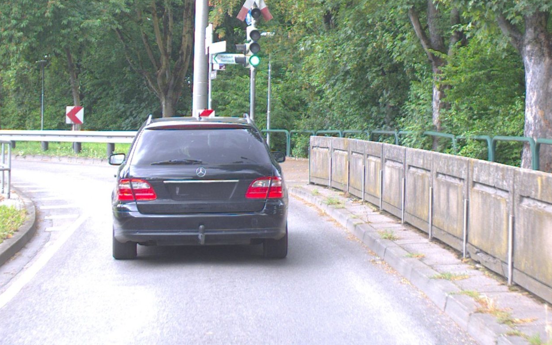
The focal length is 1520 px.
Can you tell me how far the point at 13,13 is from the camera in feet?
155

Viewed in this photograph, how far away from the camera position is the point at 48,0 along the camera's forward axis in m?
47.4

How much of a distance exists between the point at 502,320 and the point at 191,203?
475 centimetres

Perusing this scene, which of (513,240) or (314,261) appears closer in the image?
(513,240)

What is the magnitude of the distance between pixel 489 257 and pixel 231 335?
3577 millimetres

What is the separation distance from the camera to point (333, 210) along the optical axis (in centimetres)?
2289

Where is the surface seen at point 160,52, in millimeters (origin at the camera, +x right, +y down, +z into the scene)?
(-4764, -4934, 62980)

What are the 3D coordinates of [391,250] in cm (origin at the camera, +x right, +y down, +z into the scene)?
(120, 80, 1572)

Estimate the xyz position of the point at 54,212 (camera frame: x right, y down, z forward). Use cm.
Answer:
(-329, 59, 2258)

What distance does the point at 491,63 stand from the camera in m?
27.3

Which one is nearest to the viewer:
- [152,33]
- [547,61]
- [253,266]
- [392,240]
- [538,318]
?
[538,318]

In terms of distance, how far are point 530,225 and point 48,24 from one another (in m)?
37.4

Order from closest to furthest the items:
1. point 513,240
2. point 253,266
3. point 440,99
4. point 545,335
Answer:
point 545,335
point 513,240
point 253,266
point 440,99

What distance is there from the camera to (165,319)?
36.2 ft

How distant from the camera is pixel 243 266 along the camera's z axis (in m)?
14.8

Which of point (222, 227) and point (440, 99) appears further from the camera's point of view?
point (440, 99)

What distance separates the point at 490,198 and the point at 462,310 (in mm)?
2213

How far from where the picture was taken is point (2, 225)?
17.4m

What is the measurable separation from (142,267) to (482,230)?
346 cm

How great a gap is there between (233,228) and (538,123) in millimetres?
13930

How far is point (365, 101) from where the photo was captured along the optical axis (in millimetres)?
40299

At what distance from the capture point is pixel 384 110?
129 feet
